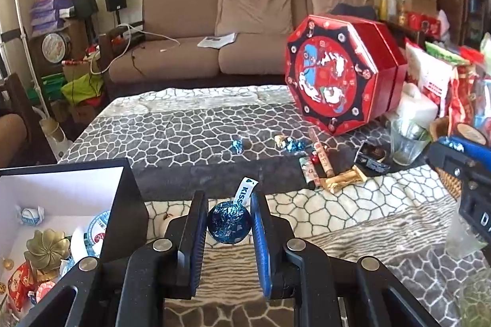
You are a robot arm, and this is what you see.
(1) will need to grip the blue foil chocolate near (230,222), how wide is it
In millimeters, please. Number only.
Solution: 20
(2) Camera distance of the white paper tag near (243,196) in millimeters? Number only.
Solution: 111
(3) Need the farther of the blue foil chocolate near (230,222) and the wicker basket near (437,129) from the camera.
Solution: wicker basket
